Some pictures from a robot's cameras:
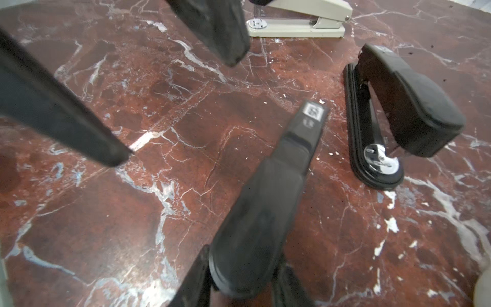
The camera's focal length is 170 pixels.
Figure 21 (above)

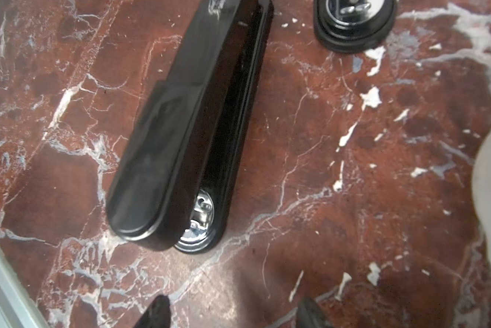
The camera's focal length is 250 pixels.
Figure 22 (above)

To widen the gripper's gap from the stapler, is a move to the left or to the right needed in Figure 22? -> right
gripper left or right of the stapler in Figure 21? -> left
